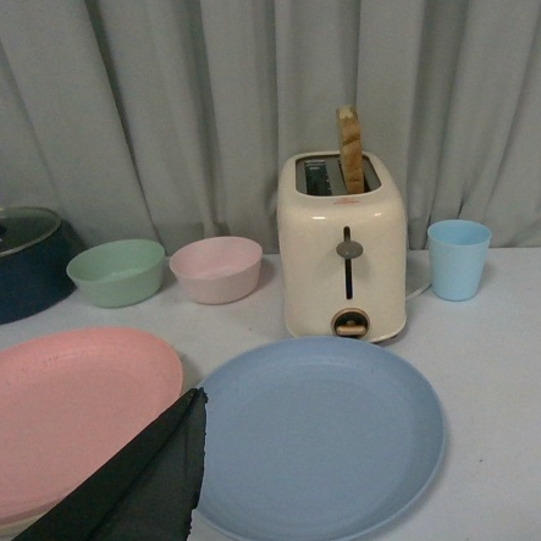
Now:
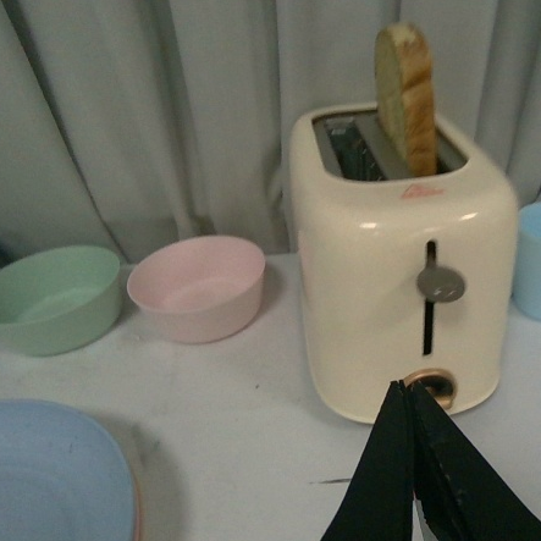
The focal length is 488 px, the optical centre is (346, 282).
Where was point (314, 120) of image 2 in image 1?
[297, 160]
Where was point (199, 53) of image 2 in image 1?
[227, 116]
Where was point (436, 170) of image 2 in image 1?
[363, 191]
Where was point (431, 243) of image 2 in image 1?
[347, 228]
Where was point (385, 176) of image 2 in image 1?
[331, 194]
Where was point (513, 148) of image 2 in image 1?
[437, 184]
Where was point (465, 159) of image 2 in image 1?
[380, 185]
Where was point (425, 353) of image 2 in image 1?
[348, 297]
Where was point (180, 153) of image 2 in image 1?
[209, 178]
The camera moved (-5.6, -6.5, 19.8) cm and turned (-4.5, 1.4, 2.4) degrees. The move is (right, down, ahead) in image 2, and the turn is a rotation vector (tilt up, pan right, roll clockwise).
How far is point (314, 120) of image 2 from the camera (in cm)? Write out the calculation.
In image 1: (297, 160)
Lens distortion: small
Corrected for the turn = (297, 160) rotated by (4.5, -1.4, -2.4) degrees = (278, 120)
Shift in x = 278 - 314 = -36 px
Pixels from centre = 278 - 346 = -68 px
Depth = (focal length × move right - pixels from centre × move ahead) / shift = (488 × (-5.6) - (-68) × 19.8) / (-36) = (-2732.8 - (-1346.4)) / (-36) = -1386.4 / (-36) = 38.5 cm
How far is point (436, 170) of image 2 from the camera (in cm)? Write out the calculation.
In image 1: (363, 191)
Lens distortion: small
Corrected for the turn = (363, 191) rotated by (4.5, -1.4, -2.4) degrees = (347, 150)
Shift in x = 347 - 436 = -89 px
Pixels from centre = 347 - 346 = 1 px
Depth = (focal length × move right - pixels from centre × move ahead) / shift = (488 × (-5.6) - 1 × 19.8) / (-89) = (-2732.8 - 19.8) / (-89) = -2752.6 / (-89) = 30.9 cm
